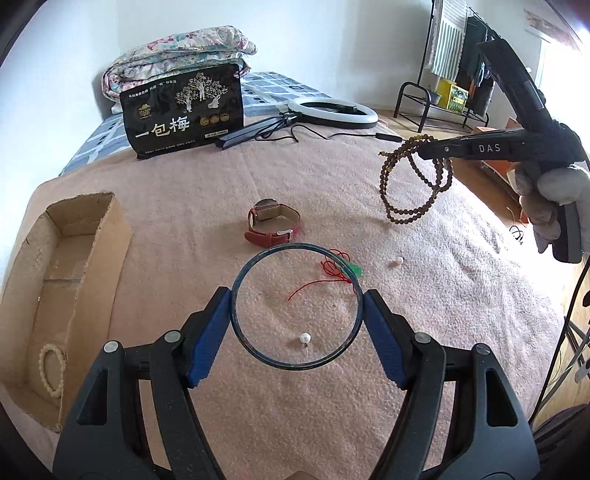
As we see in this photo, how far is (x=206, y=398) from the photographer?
0.433 ft

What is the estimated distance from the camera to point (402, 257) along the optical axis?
0.794ft

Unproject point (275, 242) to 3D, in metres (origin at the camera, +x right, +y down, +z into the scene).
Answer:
(-0.021, 0.010, 0.235)

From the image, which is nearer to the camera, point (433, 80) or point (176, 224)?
point (176, 224)

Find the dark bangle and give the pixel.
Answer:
[295,254]

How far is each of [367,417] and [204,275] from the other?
197mm

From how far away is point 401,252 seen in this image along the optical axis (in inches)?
9.69

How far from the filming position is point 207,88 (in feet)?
1.089

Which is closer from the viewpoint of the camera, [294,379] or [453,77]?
[294,379]

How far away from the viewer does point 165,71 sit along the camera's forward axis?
69.8cm

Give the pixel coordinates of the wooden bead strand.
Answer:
[413, 184]

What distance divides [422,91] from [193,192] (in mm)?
2251

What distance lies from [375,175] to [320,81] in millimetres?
1580

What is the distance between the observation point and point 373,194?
12.60 inches

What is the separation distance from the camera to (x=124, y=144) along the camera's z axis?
0.434 meters

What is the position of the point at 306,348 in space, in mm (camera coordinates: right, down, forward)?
(9, 96, 170)

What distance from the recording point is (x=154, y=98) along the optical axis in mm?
302

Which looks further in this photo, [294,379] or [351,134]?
[351,134]

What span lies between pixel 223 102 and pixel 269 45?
131.1cm
